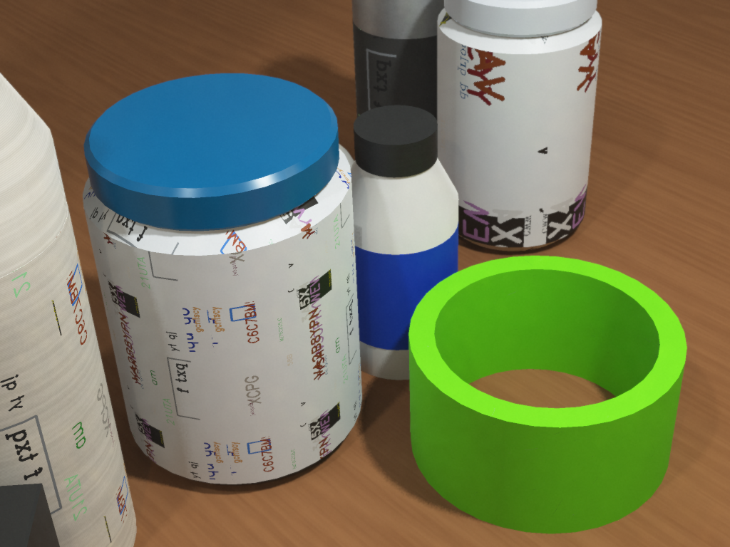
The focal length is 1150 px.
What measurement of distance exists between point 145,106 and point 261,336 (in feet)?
0.283

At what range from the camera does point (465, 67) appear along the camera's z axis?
18.48 inches

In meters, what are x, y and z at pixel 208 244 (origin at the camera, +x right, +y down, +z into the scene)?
(-0.047, -0.009, 0.342)

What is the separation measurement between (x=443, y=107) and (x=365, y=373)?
0.404ft

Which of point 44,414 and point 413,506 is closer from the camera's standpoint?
point 44,414

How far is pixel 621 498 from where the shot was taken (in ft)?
1.245

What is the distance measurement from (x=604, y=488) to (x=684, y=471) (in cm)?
4.5

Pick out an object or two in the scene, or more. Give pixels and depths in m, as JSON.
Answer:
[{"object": "jar", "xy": [227, 273], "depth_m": 0.346}]

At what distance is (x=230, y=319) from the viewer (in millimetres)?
356

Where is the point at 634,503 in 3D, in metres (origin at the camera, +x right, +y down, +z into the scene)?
(0.090, 0.077, 0.386)

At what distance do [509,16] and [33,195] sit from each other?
0.226 m

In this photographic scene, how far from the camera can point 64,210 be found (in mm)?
313

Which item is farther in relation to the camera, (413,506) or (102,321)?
(102,321)

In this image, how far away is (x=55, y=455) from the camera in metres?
0.330

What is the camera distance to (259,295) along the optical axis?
353 mm

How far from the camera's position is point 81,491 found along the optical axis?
1.130 feet

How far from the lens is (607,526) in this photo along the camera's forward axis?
38.3 centimetres

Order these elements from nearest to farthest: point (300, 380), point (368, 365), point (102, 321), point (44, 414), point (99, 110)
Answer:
1. point (44, 414)
2. point (300, 380)
3. point (368, 365)
4. point (102, 321)
5. point (99, 110)
